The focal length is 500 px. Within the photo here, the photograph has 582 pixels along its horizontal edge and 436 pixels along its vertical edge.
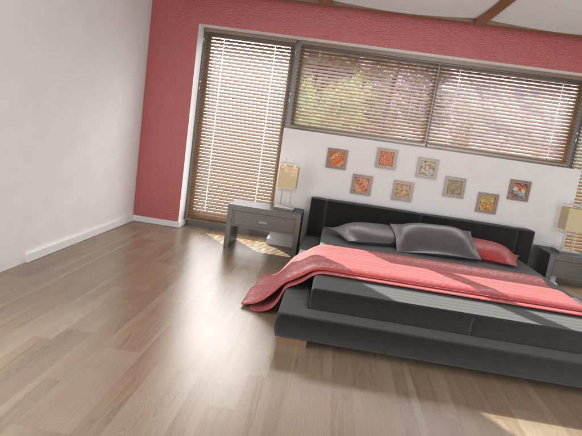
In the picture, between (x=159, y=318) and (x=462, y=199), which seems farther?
(x=462, y=199)

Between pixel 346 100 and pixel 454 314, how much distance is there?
3026 millimetres

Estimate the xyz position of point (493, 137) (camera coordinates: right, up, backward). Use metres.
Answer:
(2.06, 0.83, -5.14)

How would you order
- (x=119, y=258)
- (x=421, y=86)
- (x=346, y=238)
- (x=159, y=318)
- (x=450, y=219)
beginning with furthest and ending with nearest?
(x=421, y=86) → (x=450, y=219) → (x=346, y=238) → (x=119, y=258) → (x=159, y=318)

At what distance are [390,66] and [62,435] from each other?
445 cm

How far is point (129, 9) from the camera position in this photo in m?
4.59

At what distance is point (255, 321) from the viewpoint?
3.10 meters

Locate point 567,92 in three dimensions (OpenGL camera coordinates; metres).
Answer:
(2.75, 1.25, -5.01)

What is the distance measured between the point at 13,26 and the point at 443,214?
3.92 meters

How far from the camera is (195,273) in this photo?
153 inches

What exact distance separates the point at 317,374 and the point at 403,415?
1.53 ft

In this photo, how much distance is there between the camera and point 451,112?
519cm

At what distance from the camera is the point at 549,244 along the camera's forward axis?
16.3 ft

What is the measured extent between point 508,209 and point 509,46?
1.56 m

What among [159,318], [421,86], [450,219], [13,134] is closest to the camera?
[159,318]

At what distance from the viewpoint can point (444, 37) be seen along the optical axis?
191 inches

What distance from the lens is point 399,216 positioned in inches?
192

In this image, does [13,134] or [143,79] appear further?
[143,79]

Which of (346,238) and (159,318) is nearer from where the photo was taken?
(159,318)

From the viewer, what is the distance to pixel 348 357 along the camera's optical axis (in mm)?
2761

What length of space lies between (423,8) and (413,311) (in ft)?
8.86

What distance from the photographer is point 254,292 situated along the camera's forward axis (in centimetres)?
351

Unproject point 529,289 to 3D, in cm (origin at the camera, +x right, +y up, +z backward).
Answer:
(159, -48, -336)
